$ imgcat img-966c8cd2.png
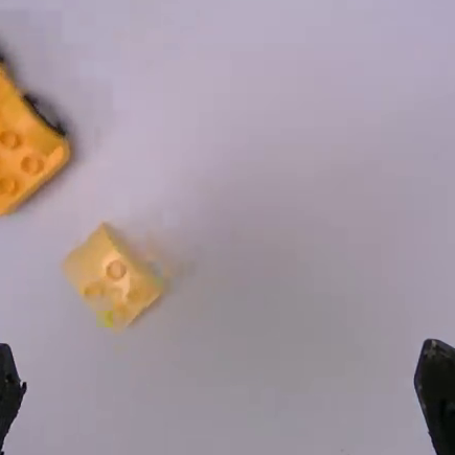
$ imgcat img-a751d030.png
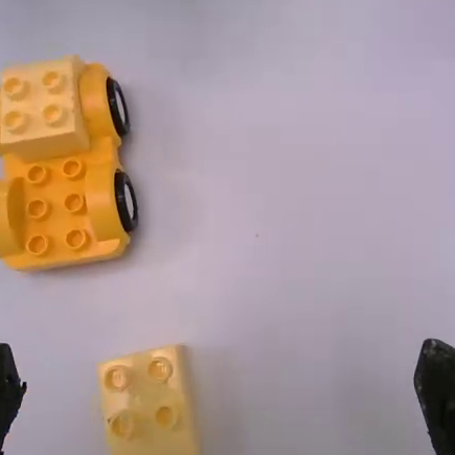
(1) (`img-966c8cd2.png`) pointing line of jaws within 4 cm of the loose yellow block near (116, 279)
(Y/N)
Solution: N
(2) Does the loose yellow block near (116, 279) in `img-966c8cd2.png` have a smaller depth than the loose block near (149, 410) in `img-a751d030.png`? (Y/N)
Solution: N
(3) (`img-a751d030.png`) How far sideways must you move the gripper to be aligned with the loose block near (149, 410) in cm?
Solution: 2.5 left
